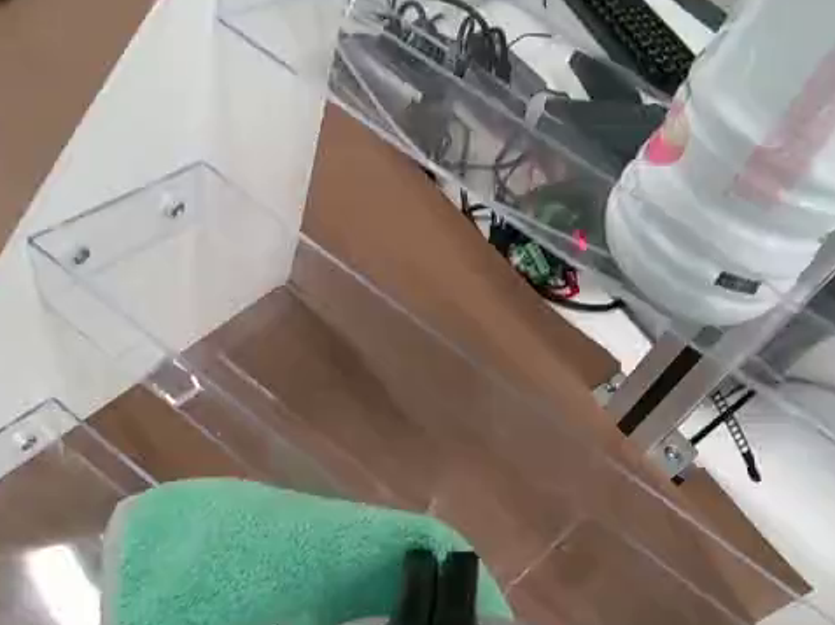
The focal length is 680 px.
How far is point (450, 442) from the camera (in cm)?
38.7
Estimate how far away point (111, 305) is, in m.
0.270
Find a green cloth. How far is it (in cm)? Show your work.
Pixel: (273, 578)
Edges: (99, 586), (465, 550)
Apparent size = √((465 − 99)² + (586 − 550)²) = 368 px
True size ≈ 8.0 cm
Depth = focal length × true size / apparent size = 680 × 8.0 / 368 = 14.8 cm
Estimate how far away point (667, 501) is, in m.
0.408
